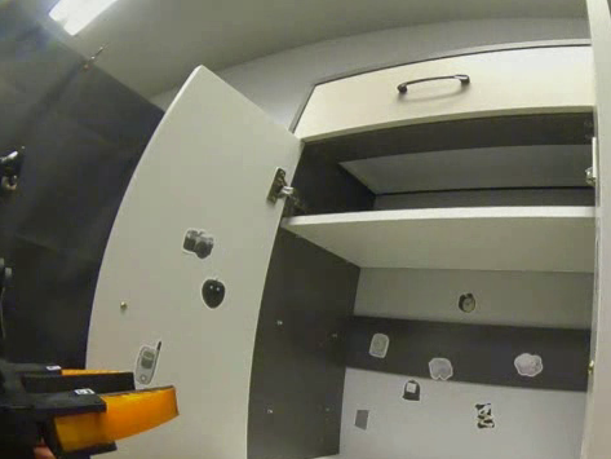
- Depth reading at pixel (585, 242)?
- 471 mm
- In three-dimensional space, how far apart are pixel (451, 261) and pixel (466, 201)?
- 172 mm
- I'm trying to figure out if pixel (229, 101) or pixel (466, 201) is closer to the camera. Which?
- pixel (229, 101)
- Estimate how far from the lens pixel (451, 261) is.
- 724 mm
